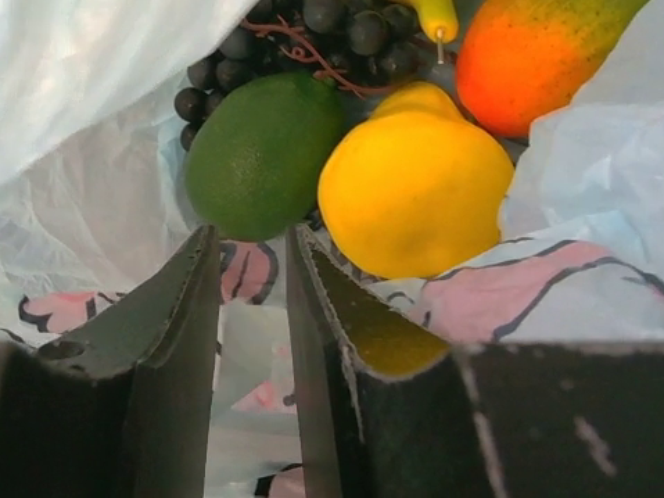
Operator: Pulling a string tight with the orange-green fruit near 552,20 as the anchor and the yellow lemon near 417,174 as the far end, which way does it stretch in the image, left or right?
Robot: left
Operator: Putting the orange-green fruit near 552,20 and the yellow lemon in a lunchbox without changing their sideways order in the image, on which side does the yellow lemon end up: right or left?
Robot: left
